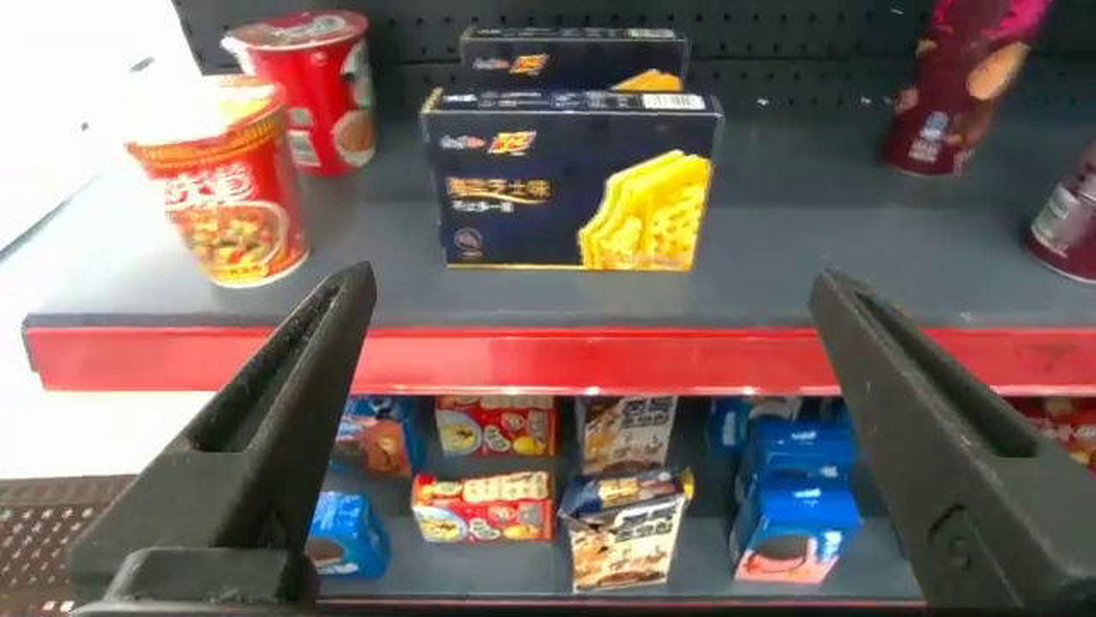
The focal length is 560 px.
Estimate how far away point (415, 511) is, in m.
0.597
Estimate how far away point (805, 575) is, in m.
0.572
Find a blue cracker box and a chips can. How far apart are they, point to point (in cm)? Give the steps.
Blue cracker box: at (572, 170), depth ≈ 30.2 cm
Chips can: at (218, 168), depth ≈ 28.5 cm
Offset across the image ≈ 18.3 cm
Depth offset = 30.2 - 28.5 = 1.7 cm
Distance = √(offset across the image² + depth offset²) = √(18.3² + 1.7²) = 18.4 cm
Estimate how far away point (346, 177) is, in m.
0.439
